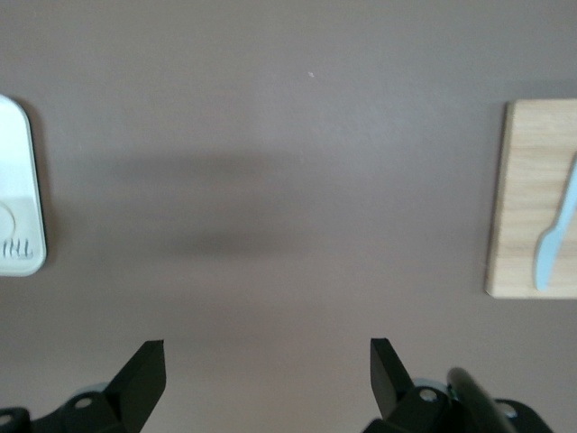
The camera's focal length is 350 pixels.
How far should the end effector advance along its axis to be level with the wooden cutting board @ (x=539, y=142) (millimetres)? Just the number.
246
Sideways and up-down adjustment to point the claw at the wooden cutting board (millimetres)? Just the number. Count left and down as positive.
[-300, -119]
